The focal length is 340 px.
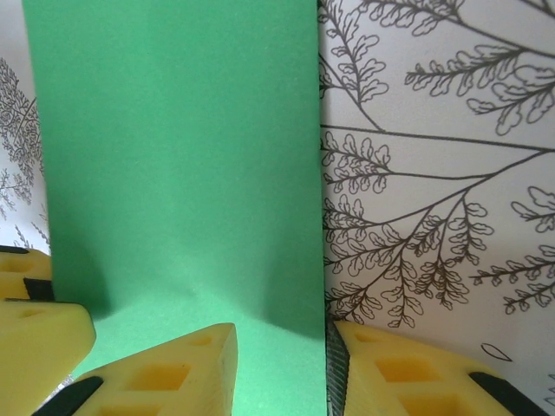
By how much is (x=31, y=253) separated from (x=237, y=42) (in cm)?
11.5

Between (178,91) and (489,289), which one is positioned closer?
(489,289)

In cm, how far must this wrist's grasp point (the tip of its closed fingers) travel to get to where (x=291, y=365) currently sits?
1.2

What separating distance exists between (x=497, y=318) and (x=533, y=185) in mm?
28

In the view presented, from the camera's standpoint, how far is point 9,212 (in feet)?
0.680

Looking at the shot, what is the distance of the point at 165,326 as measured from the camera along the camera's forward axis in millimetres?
117

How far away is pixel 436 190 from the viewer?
6.6 cm

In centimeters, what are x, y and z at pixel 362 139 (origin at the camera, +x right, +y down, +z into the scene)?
(1.7, -1.4, 7.1)

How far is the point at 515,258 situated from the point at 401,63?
42mm

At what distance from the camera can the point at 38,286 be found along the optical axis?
115 mm

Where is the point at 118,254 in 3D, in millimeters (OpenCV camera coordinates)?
(-55, 16, 115)

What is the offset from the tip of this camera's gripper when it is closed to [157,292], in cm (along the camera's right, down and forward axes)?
(-4.3, -0.7, 2.1)

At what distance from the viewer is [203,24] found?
0.080m

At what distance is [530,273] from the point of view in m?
0.061

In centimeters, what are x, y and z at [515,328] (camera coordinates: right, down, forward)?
(4.6, 2.4, 6.6)

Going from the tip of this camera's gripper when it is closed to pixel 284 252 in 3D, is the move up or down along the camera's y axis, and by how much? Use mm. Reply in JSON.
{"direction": "up", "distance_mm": 24}

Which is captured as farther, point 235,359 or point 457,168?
point 235,359

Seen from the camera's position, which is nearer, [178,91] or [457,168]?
[457,168]

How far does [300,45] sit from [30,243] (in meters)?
0.212

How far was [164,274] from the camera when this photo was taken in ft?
0.364

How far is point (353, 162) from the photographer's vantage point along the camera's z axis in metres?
0.073

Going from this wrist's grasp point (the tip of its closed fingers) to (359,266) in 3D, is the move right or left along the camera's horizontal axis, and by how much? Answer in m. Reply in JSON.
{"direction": "right", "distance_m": 0.018}

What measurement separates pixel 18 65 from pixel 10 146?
52mm

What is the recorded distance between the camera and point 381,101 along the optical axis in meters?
0.066
